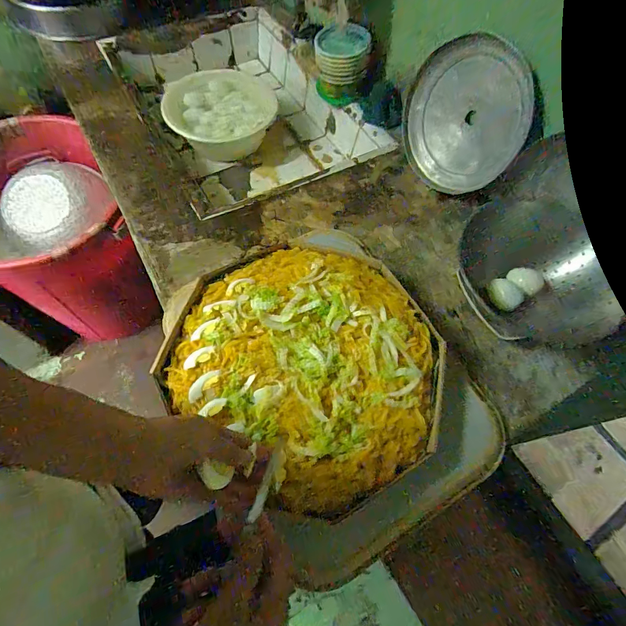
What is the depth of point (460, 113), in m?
0.643
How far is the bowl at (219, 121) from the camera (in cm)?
84.5
